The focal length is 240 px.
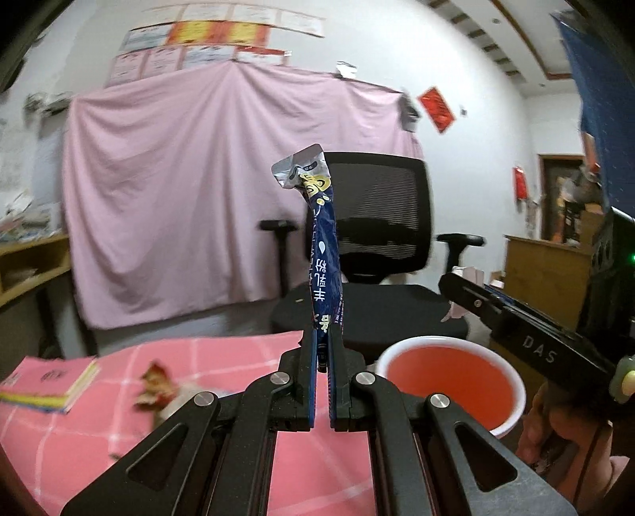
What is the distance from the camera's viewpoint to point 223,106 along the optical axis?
33.30 inches

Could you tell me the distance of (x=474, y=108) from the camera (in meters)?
1.549

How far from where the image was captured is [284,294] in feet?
2.489

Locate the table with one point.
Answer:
(79, 429)

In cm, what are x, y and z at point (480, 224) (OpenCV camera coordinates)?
(142.0, -38.7, 178.2)

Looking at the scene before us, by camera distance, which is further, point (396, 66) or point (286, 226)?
point (396, 66)

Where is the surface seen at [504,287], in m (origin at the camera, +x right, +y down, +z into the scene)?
(0.772, 0.083, 0.796)

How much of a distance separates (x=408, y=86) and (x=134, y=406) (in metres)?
1.940

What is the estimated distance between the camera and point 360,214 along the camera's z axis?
2.818 ft

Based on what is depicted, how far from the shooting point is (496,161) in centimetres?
178.4

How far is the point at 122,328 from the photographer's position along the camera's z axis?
837 mm

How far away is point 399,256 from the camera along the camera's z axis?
2.831 feet

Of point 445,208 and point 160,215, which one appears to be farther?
point 445,208

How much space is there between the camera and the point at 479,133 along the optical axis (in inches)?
63.46

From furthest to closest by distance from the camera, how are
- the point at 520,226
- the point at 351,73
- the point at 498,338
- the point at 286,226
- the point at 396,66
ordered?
the point at 520,226, the point at 396,66, the point at 351,73, the point at 286,226, the point at 498,338

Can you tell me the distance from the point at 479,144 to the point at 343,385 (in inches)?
94.59

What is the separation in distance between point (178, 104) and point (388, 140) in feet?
3.667

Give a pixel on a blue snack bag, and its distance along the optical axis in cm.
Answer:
(324,254), 12.2 cm

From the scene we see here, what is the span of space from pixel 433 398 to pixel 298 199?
1075mm

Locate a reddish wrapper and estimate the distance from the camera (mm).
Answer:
[153, 381], 212 mm
